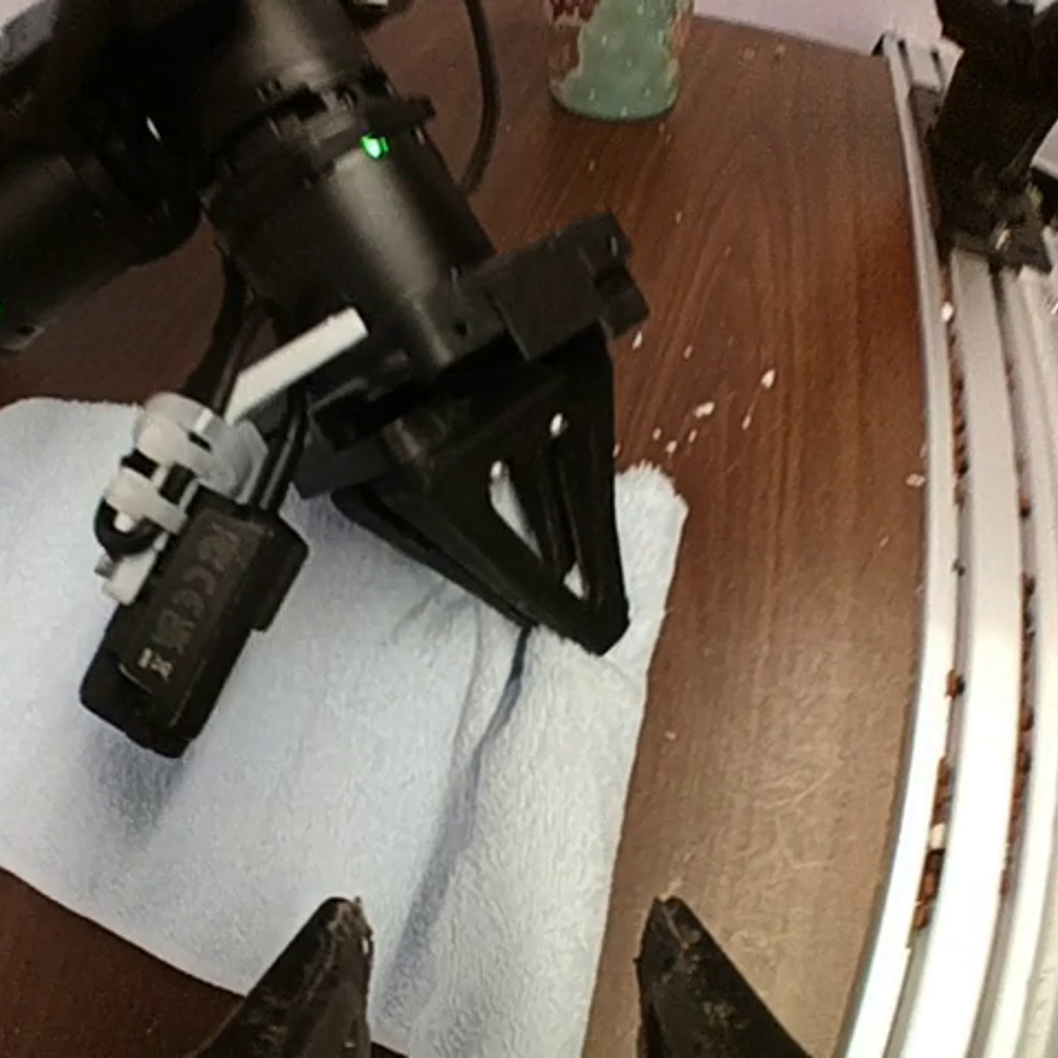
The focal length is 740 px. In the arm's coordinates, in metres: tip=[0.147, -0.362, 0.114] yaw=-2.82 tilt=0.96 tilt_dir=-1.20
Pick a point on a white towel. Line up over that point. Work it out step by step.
White towel: at (422, 765)
Where the gripper would land: (523, 941)
Error right in the image ≈ -0.027 m
Error up in the image ≈ 0.046 m
Image right, in the arm's axes = (cos(yaw), sin(yaw)) = (cos(-2.82), sin(-2.82)) = (-0.949, -0.316)
Image up, in the arm's axes = (-sin(yaw), cos(yaw)) = (0.316, -0.949)
Move = error right × image right + error up × image up = -0.027 × (-0.949, -0.316) + 0.046 × (0.316, -0.949) = (0.040, -0.035) m
Goal = tip + move = (0.147, -0.362) + (0.040, -0.035) = (0.187, -0.397) m
Length of the move = √(0.040² + (-0.035)²) = 0.053 m
Lined up already (within 0.02 m)? 0.053 ≥ 0.02, so no
